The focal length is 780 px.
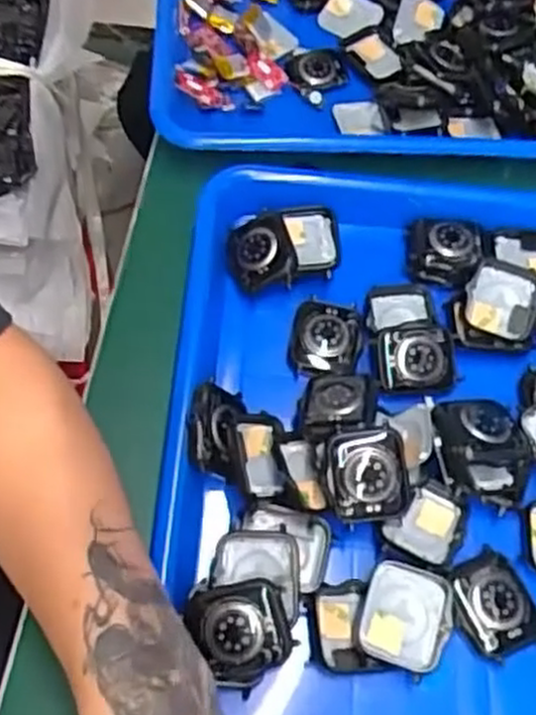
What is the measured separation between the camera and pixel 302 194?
462mm

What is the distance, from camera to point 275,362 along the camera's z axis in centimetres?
46.9

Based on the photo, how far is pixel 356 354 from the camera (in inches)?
16.68

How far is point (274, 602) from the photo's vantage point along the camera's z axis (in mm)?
343

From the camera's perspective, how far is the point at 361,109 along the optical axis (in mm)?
507

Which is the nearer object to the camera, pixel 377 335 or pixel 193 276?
pixel 377 335

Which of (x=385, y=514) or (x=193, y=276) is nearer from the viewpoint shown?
(x=385, y=514)

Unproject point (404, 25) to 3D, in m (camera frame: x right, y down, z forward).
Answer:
(0.090, -0.220, 0.520)

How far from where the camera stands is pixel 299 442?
0.40m

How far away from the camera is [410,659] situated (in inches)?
13.65

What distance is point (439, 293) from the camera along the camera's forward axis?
44.9cm

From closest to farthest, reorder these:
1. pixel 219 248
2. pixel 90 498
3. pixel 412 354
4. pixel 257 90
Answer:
pixel 90 498
pixel 412 354
pixel 219 248
pixel 257 90

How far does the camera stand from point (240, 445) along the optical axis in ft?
1.25

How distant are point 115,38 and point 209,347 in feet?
3.63

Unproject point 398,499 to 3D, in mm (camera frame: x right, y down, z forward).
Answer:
(60, 65, 369)

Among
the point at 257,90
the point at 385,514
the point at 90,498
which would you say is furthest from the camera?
the point at 257,90

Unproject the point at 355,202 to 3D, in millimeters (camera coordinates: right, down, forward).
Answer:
(51, -91, 463)

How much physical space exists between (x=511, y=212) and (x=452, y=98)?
9.4 centimetres

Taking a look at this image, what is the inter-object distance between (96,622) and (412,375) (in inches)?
8.34

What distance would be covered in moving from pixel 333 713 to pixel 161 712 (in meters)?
0.12

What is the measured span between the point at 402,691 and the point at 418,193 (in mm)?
265

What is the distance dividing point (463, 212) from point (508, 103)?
0.08 m

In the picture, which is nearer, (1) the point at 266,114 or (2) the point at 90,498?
(2) the point at 90,498
